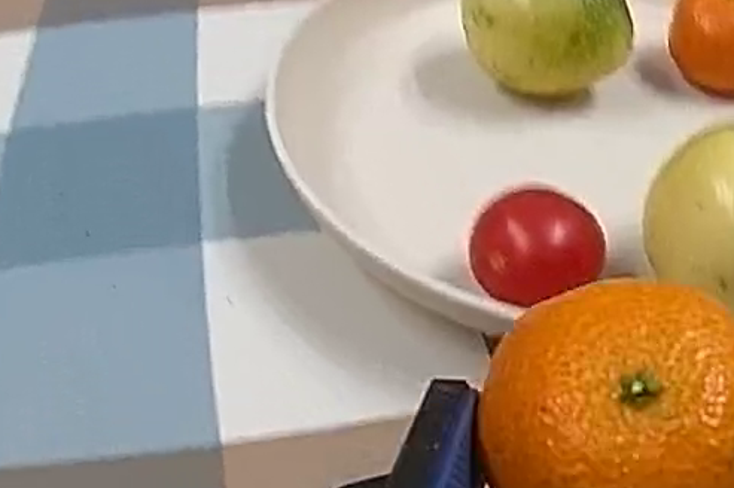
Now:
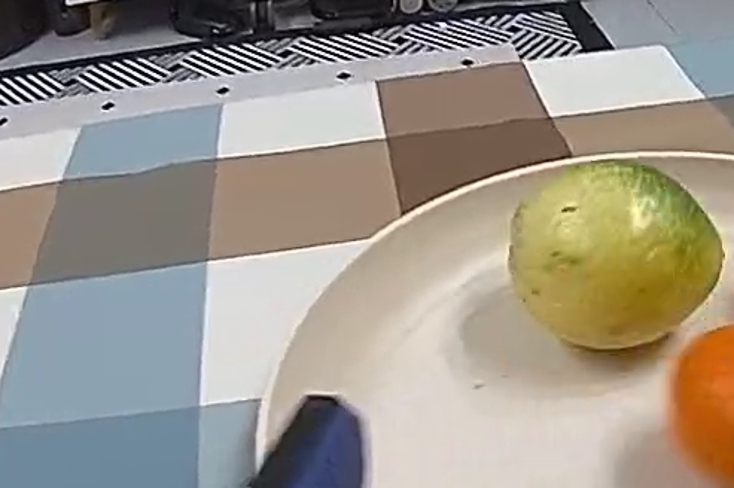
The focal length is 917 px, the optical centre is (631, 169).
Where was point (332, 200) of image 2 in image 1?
out of view
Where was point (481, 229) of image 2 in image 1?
out of view
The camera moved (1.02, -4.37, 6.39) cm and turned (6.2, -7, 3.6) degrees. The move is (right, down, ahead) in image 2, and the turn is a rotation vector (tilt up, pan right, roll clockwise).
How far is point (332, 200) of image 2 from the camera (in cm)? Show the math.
Match in image 1: out of view, so can't triangulate
Estimated depth ≈ 30.0 cm
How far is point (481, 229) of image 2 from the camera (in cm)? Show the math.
Match in image 1: out of view, so can't triangulate
Estimated depth ≈ 25.8 cm
